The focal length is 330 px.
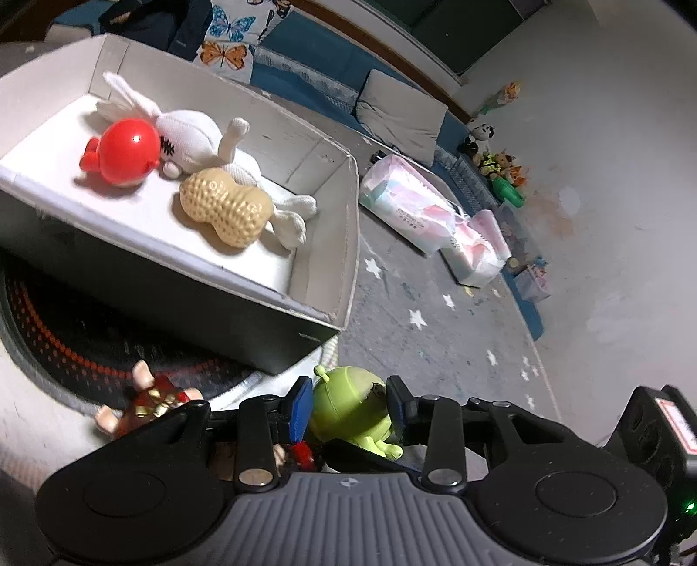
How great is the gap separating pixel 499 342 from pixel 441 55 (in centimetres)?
290.1

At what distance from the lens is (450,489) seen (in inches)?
2.31

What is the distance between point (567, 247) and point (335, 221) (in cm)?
208.3

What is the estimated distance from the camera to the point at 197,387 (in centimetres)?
16.6

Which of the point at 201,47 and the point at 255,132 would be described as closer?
the point at 255,132

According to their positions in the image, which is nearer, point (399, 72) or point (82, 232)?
point (82, 232)

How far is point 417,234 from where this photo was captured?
38.3 centimetres

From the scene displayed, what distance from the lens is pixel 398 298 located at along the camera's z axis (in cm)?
32.5

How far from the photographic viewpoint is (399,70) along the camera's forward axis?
6.149 feet

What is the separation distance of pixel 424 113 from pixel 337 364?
77.20 inches

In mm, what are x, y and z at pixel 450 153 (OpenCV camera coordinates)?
(734, -1136, 2121)

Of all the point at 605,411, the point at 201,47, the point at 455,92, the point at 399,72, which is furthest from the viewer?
the point at 455,92

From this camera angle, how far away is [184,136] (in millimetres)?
186

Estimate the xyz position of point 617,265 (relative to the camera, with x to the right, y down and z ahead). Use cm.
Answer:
(161.9, -25.5, 147.1)

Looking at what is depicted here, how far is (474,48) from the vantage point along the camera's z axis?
82.02 inches

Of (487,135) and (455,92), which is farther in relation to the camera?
(455,92)

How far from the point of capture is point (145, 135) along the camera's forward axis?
15.7cm

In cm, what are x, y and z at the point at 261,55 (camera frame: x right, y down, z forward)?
(-45.4, -127.9, 123.3)

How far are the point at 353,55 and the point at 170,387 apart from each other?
1.957 m

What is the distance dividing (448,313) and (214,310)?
29.6cm

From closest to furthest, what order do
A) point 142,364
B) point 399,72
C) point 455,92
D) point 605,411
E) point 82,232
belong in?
point 82,232 → point 142,364 → point 605,411 → point 399,72 → point 455,92

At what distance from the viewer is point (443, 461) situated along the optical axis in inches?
2.64

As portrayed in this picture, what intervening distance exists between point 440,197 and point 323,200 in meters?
0.190
